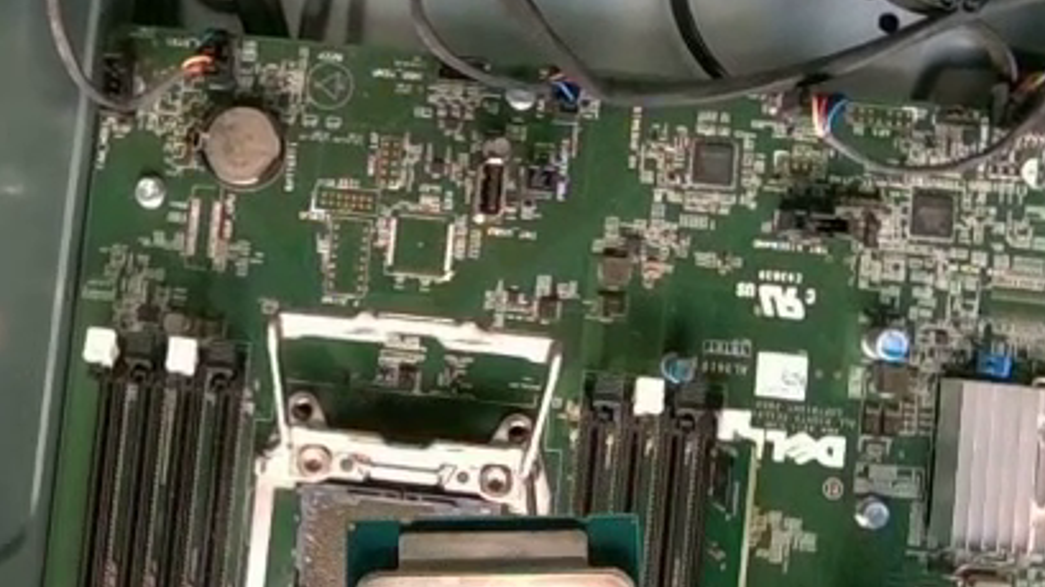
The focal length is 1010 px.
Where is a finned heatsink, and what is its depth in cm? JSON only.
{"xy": [1033, 478], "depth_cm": 24.7}
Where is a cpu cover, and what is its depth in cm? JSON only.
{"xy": [415, 368], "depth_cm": 26.2}
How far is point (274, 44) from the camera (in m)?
0.268
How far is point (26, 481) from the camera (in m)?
0.251
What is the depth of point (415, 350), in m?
0.263
